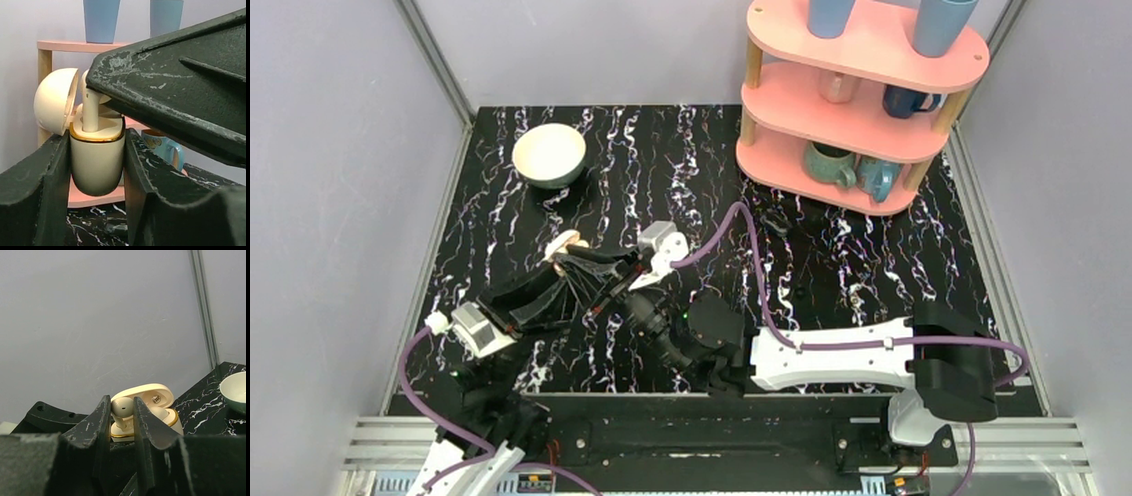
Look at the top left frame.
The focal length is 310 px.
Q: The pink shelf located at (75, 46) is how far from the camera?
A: ~24.0 inches
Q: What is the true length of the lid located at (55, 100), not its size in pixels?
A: ~1.1 inches
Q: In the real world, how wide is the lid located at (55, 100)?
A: ~0.6 inches
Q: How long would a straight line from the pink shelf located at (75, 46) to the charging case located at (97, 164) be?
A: ~20.1 inches
